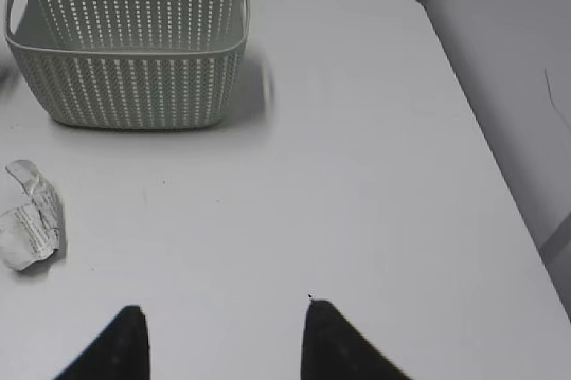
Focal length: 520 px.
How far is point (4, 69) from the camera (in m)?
0.537
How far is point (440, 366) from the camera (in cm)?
35.1
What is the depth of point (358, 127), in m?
0.498
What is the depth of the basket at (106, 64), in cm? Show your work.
True span: about 18.3 cm
Opposite edges: (18, 65), (239, 65)
Span in pixels = 239 - 18 = 221 px
Distance = focal length * true span / span in pixels = 520 * 18.3 / 221 = 43.1 cm
